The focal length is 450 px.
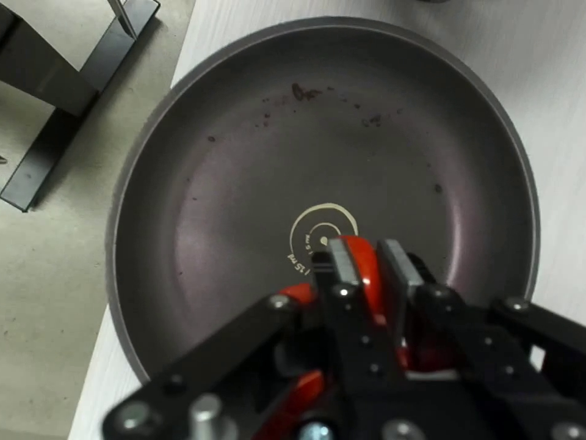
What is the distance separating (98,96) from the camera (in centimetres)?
107.0

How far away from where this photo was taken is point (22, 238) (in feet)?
3.627

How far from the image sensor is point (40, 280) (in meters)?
1.122

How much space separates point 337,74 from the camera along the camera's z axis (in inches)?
12.78

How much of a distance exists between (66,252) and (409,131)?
3.387 ft

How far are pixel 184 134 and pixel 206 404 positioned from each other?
0.241 metres

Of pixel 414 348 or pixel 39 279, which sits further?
pixel 39 279

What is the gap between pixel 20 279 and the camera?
3.644 ft

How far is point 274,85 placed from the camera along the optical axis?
1.050 ft

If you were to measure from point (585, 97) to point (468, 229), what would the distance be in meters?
0.168

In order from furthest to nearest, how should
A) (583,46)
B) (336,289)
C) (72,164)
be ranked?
(72,164), (583,46), (336,289)

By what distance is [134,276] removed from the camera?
29.2 cm

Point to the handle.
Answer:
(364, 268)

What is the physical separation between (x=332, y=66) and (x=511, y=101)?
17.9cm

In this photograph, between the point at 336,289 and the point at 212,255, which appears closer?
the point at 336,289

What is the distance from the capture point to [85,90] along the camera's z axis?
0.939 meters

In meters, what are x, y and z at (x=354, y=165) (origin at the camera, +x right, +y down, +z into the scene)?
(0.049, -0.043, 0.361)

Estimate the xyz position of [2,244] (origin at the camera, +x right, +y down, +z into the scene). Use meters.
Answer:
(-0.724, 0.062, 1.096)
